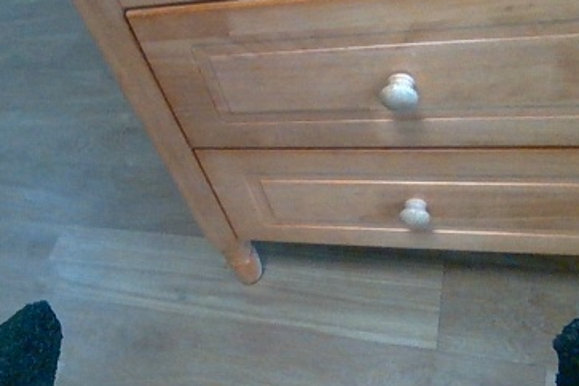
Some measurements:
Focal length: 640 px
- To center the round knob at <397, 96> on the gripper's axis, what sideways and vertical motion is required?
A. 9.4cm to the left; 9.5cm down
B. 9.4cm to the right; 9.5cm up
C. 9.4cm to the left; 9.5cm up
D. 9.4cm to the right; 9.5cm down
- D
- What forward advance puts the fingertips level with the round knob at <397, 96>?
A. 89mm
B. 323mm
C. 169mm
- B
